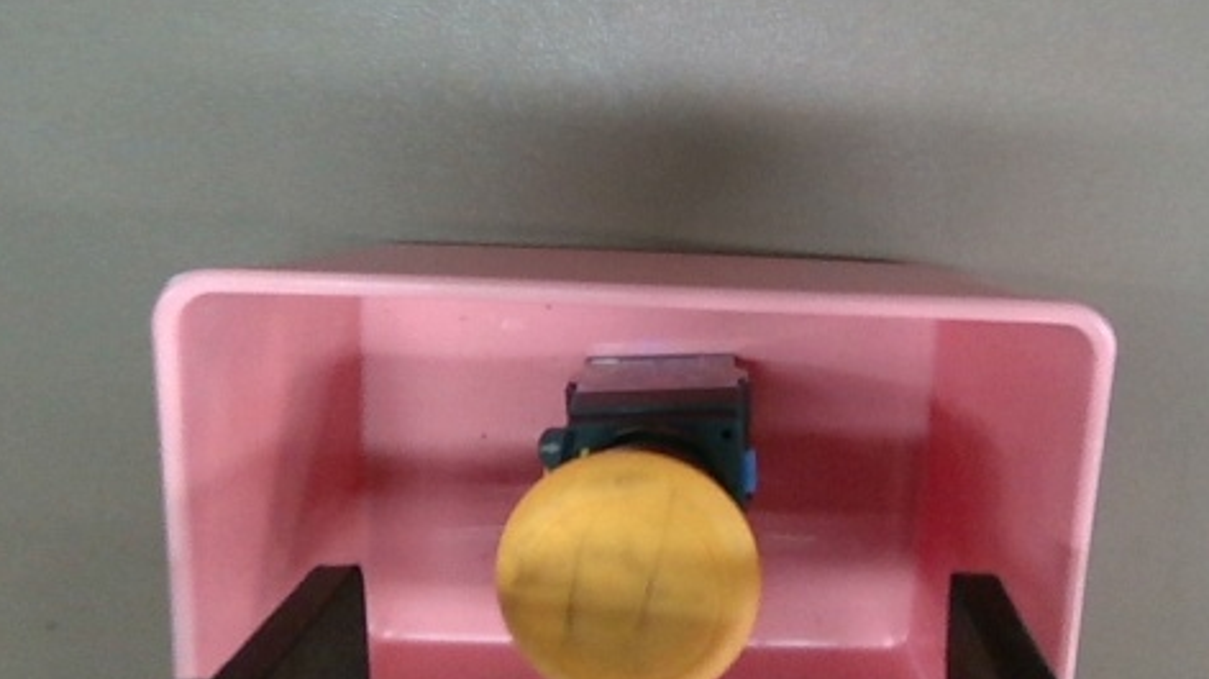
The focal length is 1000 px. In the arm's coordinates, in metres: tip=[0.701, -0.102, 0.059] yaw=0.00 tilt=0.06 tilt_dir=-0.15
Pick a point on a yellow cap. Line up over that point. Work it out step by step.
Yellow cap: pixel (628, 580)
Where the gripper would land: (666, 598)
Offset right in the image ≈ -0.005 m
Offset up in the image ≈ 0.015 m
Image right, in the arm's axes = (cos(yaw), sin(yaw)) = (cos(0.00), sin(0.00)) = (1.000, 0.000)
Image up, in the arm's axes = (-sin(yaw), cos(yaw)) = (0.000, 1.000)
Move = offset right · image right + offset up · image up = -0.005 · (1.000, 0.000) + 0.015 · (0.000, 1.000) = (-0.005, 0.015) m
Goal = tip + move = (0.701, -0.102) + (-0.005, 0.015) = (0.696, -0.087) m
Distance to move = √((-0.005)² + 0.015²) = 0.016 m
Lined up before the move (within 0.02 m)? 0.016 < 0.02, so yes
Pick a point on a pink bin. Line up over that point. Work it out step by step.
Pink bin: pixel (639, 288)
Where the gripper would land: (666, 598)
Offset right in the image ≈ -0.003 m
Offset up in the image ≈ 0.053 m
Image right, in the arm's axes = (cos(yaw), sin(yaw)) = (cos(0.00), sin(0.00)) = (1.000, 0.000)
Image up, in the arm's axes = (-sin(yaw), cos(yaw)) = (0.000, 1.000)
Move = offset right · image right + offset up · image up = -0.003 · (1.000, 0.000) + 0.053 · (0.000, 1.000) = (-0.003, 0.053) m
Goal = tip + move = (0.701, -0.102) + (-0.003, 0.053) = (0.698, -0.049) m
Distance to move = √((-0.003)² + 0.053²) = 0.053 m
Lined up before the move (within 0.02 m)? 0.053 ≥ 0.02, so no
